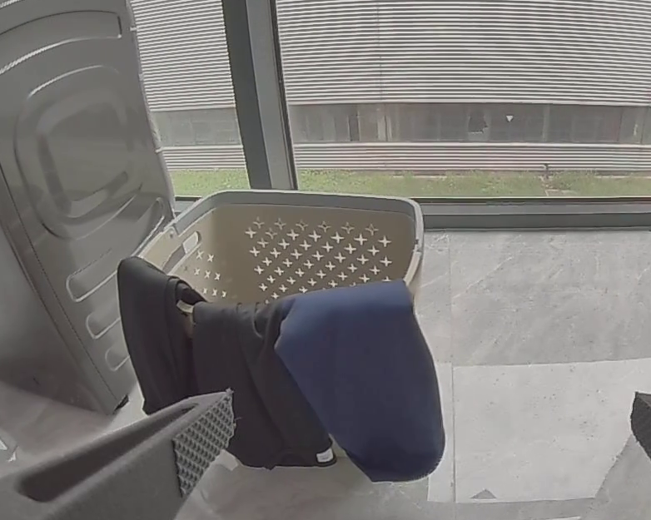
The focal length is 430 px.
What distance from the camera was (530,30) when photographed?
91.8cm

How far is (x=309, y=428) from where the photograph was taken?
569 mm

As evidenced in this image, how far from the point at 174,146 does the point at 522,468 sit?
4.204 feet

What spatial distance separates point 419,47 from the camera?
40.00 inches

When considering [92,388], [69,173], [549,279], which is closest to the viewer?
[69,173]

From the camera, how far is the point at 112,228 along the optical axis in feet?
2.567

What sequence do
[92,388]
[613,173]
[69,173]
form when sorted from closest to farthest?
[69,173]
[92,388]
[613,173]

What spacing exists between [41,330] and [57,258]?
0.130 meters

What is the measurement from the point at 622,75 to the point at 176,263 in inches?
46.02

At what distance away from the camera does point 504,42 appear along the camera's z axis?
3.128 ft

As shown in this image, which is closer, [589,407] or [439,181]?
[589,407]

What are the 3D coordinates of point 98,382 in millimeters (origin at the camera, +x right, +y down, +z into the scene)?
(-415, 229, 768)

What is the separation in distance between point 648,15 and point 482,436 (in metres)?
1.103

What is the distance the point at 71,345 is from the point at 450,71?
104.8 centimetres

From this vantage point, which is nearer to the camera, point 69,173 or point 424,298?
point 69,173

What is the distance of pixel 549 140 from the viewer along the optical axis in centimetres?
108.3

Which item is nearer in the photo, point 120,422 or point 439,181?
point 120,422

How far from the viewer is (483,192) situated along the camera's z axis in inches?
48.08

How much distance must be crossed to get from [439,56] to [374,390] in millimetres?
897

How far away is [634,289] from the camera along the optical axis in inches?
34.49

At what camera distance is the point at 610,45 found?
0.881m

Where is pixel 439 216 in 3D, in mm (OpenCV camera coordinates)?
(321, -120, 1200)

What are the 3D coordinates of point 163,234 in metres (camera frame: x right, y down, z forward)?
(-0.245, -0.034, 0.654)
